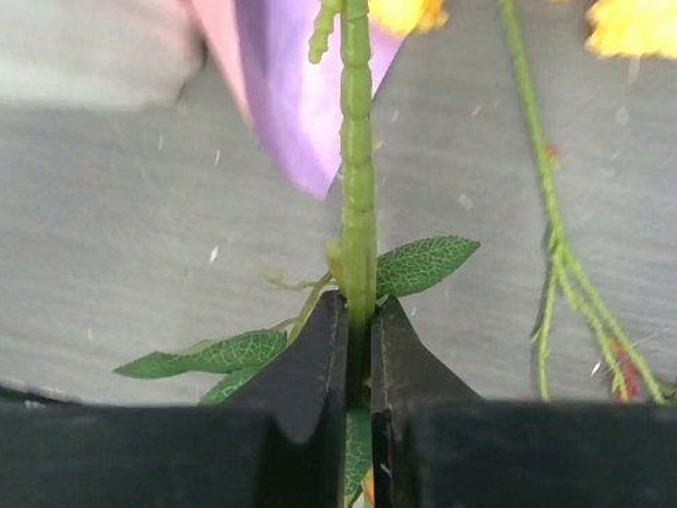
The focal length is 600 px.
**Question:** Camera distance of point column 423, row 87?
**Answer:** 320 mm

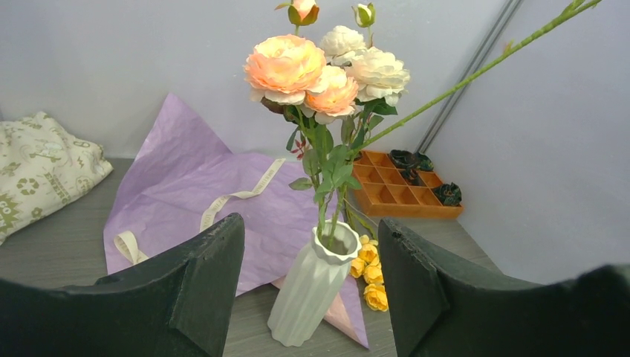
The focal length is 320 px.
**Question:** Camera distance of point column 50, row 218?
**Answer:** 572 mm

